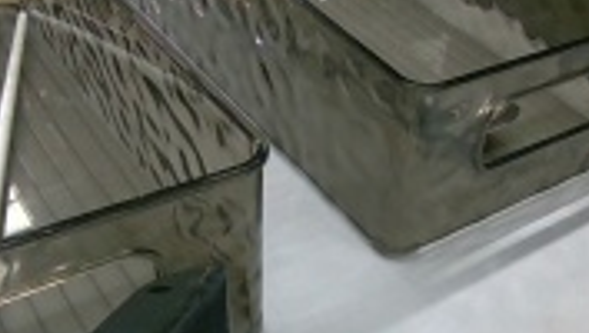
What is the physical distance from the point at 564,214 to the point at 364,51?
0.395ft

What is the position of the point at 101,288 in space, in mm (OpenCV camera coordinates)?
(-64, 42, 255)

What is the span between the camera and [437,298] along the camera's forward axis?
0.843 feet

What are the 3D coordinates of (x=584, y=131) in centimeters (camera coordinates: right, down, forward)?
(12.2, -1.6, 29.3)

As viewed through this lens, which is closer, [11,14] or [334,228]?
[334,228]

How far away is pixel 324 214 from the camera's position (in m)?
0.292

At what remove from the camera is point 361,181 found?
0.882ft

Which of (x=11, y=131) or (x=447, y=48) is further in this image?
(x=447, y=48)

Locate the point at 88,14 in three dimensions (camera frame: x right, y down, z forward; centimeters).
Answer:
(-7.6, -5.6, 30.1)

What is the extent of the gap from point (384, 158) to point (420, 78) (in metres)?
0.136

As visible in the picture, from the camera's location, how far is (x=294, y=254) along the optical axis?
274 mm

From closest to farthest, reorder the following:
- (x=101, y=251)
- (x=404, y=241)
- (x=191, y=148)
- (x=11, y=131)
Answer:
(x=101, y=251)
(x=191, y=148)
(x=404, y=241)
(x=11, y=131)

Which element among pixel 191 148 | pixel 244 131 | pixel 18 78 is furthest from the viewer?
pixel 18 78

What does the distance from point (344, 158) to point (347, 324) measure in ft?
0.209

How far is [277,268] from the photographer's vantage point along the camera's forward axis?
0.882 ft

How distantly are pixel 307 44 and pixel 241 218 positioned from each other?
9.2 cm

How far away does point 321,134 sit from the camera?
28.4 centimetres

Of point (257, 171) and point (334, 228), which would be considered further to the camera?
point (334, 228)

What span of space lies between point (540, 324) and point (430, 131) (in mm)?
81

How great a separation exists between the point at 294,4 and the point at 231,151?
0.254 ft

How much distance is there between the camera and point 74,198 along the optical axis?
0.293 metres

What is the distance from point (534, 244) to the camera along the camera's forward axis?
28.0 centimetres

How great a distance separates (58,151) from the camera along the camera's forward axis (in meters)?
0.316
